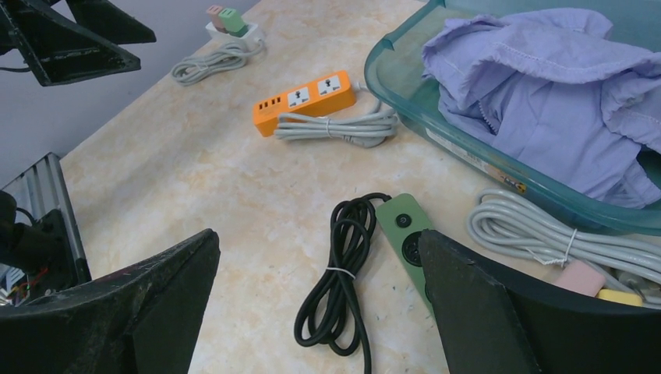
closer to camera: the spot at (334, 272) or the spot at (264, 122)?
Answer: The spot at (334, 272) is in front.
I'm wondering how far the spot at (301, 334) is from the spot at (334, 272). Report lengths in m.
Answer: About 0.069 m apart.
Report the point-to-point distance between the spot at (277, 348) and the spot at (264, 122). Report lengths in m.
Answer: About 0.315 m, straight-line.
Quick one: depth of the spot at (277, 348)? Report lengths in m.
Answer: It's about 0.354 m away.
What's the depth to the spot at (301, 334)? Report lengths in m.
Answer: 0.330 m, roughly.
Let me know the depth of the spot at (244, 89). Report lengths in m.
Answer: Its depth is about 0.625 m.
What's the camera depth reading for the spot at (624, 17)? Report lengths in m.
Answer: The depth is 0.359 m.
